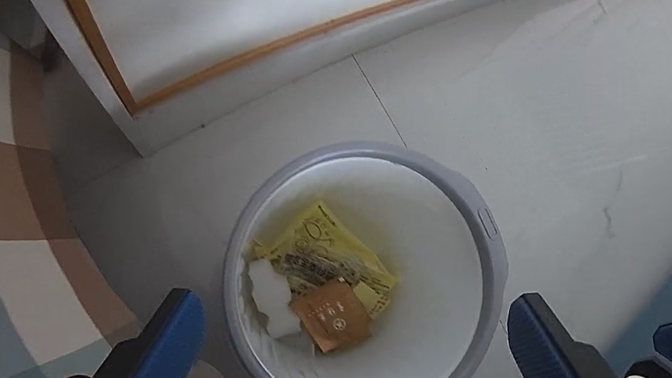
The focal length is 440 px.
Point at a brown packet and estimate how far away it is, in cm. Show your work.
Position in the image: (332, 323)
Edges: (307, 334), (359, 300)
Span in pixels = sqrt((359 - 307)**2 + (334 - 300)**2) = 62 px
True span ~ 6.6 cm
Distance from the camera = focal length * true span / span in pixels = 440 * 6.6 / 62 = 46.8 cm
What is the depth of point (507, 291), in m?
0.56
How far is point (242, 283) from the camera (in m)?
0.28
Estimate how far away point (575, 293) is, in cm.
59.2
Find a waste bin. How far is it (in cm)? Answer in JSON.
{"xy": [487, 268], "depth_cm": 32.0}
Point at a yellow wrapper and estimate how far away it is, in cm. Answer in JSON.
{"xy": [332, 247], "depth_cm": 45.4}
